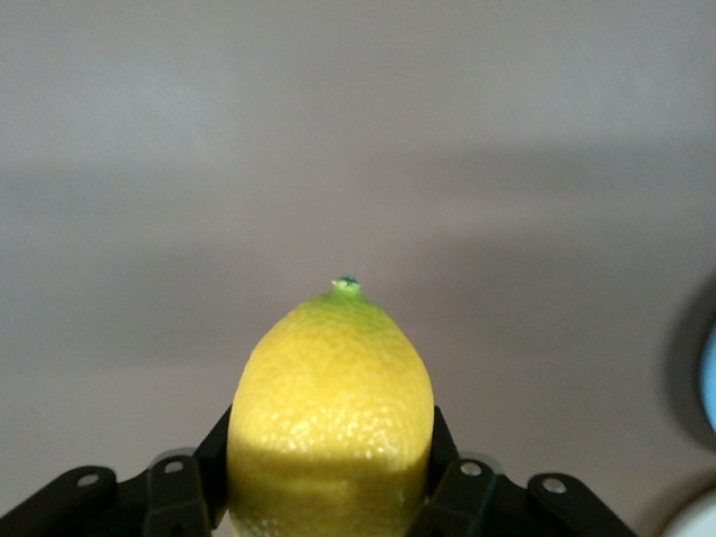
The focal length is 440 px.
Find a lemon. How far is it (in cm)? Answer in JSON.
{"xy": [331, 422], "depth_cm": 11.2}
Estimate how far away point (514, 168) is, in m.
0.28
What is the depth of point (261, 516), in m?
0.11
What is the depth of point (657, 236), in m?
0.29
